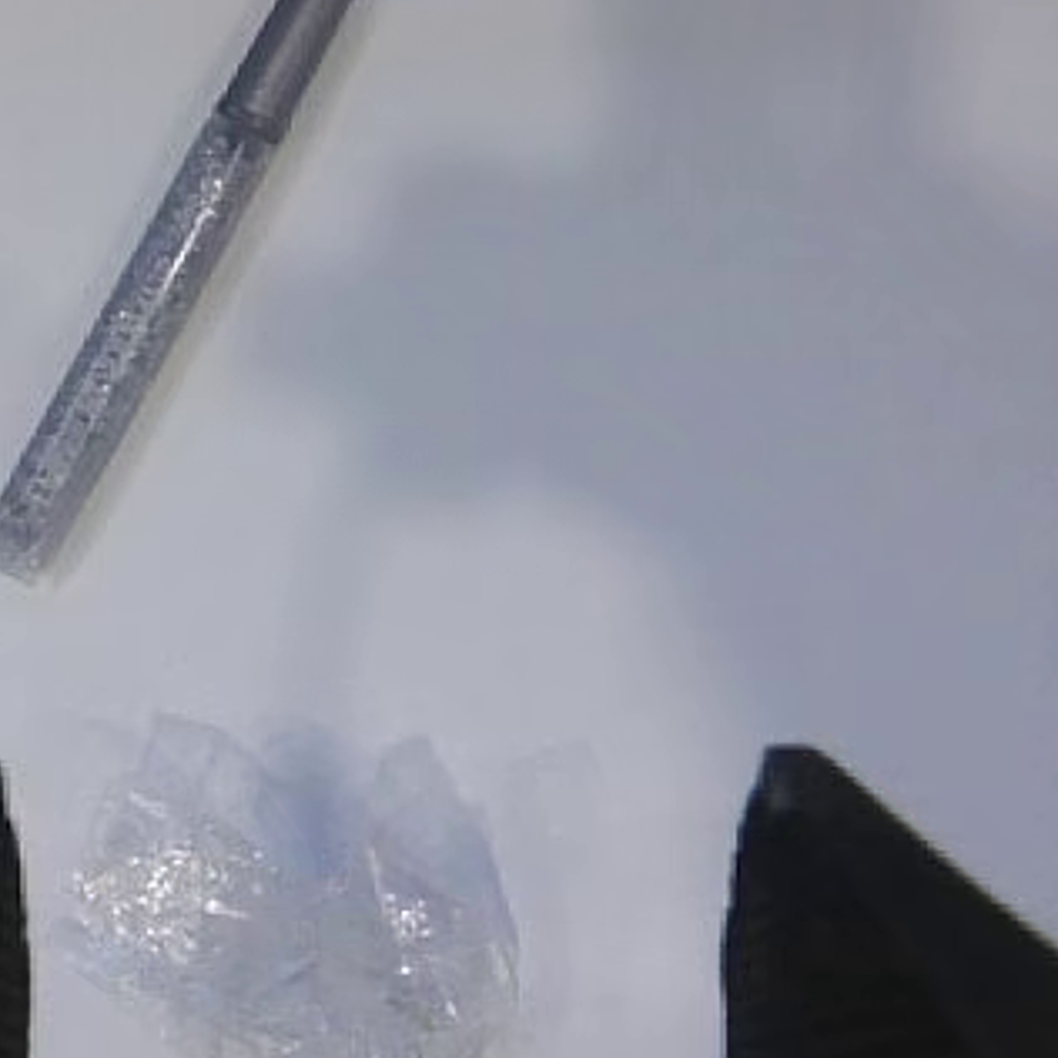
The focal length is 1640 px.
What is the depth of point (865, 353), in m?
0.296
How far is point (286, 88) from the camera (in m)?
0.311
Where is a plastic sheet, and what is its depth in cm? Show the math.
Pixel: (292, 972)
Edges: (86, 854), (506, 1013)
Apparent size = √((506 - 86)² + (1013 - 854)²) = 449 px
Real size ≈ 8.4 cm
Depth = focal length × real size / apparent size = 1640 × 8.4 / 449 = 30.7 cm
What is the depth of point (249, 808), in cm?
31.1
